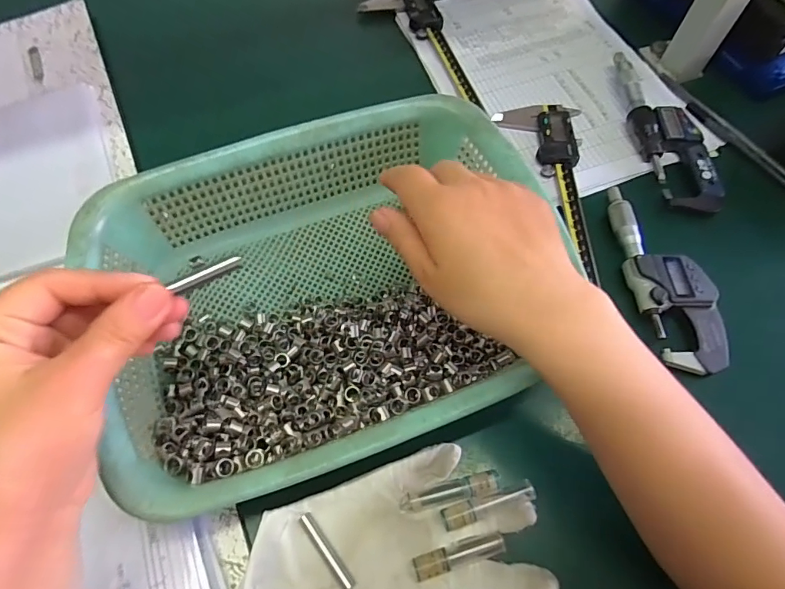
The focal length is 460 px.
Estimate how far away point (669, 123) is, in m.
0.41
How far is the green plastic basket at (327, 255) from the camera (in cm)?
31.4
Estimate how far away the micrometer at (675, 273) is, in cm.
36.4
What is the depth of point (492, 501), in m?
0.28
